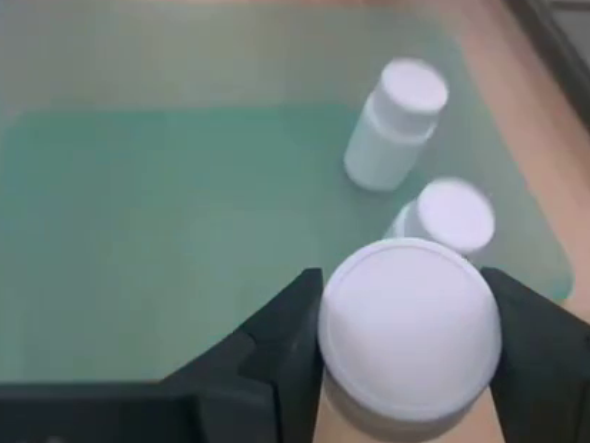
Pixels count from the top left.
Give the range difference of point (397,195) relative to point (209,267). No need to be exact. 4 centimetres
Give the range difference of point (255,157) relative to point (552,347). No need to be exact. 21 centimetres
Give the range difference of point (135,267) relative to the round cap located at (407,326). No need to be exact. 15 centimetres
Give the range difference of point (180,329) relative to point (213,355). No need to be exact. 15 centimetres
How distant is the round cap located at (407,326) from point (397,195)? No need to be exact. 20 centimetres
